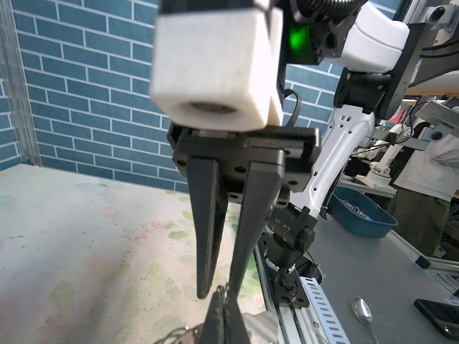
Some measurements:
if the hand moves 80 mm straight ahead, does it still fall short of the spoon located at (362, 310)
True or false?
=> True.
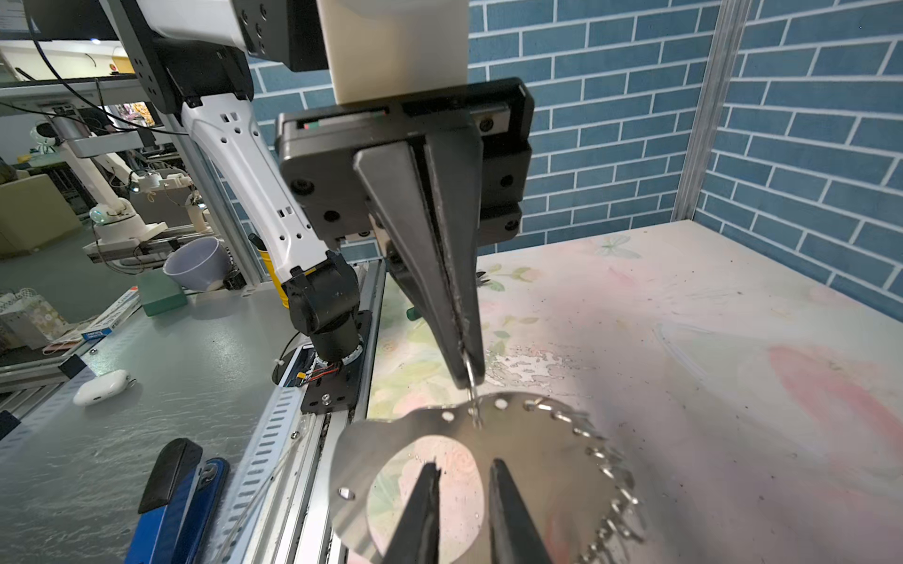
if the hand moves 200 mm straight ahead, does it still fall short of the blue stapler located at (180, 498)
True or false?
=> False.
